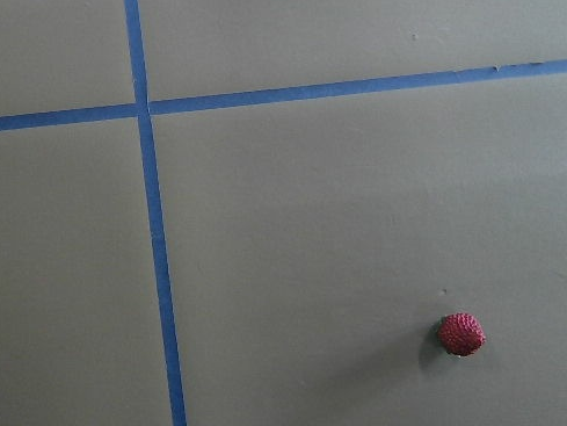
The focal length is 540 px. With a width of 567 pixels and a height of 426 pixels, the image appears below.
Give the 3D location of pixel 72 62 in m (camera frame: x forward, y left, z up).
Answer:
(0.373, 0.149, 0.107)

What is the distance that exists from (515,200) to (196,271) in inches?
9.53

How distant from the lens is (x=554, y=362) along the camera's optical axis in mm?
417

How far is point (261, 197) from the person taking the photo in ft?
1.28

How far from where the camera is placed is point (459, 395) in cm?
40.8

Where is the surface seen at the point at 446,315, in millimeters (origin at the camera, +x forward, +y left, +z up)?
(407, -120, -75)

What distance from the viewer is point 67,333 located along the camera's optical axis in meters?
0.37

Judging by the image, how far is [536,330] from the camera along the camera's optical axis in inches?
16.34

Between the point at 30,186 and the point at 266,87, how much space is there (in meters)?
0.18

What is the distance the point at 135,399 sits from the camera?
0.38 meters

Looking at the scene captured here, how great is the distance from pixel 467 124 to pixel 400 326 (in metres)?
0.16

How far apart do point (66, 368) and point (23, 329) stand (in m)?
0.04

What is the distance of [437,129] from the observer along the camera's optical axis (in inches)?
15.98

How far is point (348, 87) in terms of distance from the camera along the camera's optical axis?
398 millimetres

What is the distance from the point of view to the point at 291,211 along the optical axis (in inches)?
15.47

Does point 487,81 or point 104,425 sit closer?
point 104,425

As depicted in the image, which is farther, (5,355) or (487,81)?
(487,81)

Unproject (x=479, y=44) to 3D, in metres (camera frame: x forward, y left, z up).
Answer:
(0.409, -0.146, 0.125)

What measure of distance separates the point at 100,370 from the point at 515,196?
1.077ft

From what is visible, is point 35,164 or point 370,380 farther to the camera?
point 370,380

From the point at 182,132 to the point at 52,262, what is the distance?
0.13 metres
